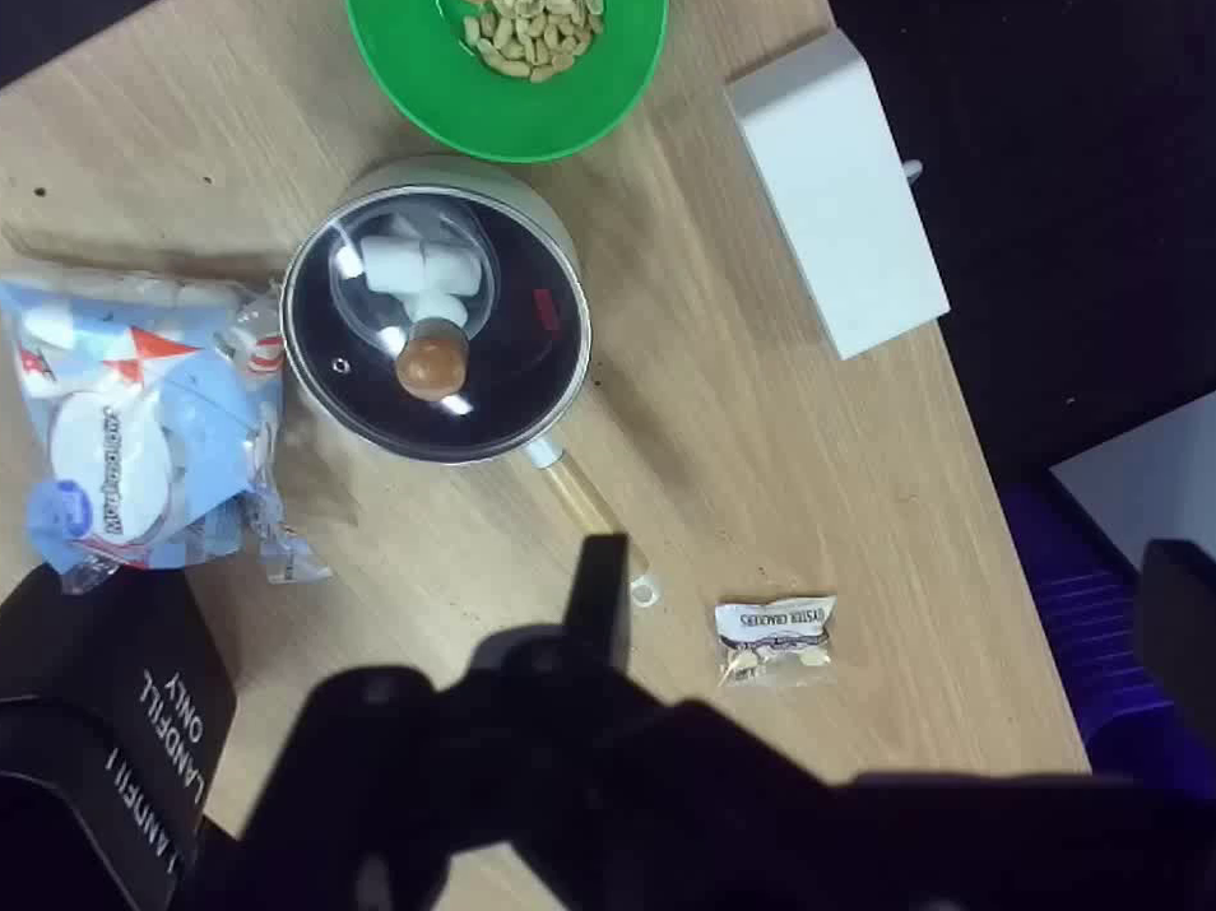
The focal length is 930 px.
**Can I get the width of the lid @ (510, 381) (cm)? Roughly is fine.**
16 cm

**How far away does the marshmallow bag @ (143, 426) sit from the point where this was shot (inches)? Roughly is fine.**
21 in

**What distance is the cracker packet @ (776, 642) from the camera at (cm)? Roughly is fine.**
79 cm

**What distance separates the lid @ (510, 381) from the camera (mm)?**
544 mm

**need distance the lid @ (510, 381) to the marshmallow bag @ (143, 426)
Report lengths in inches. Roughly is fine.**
8 in

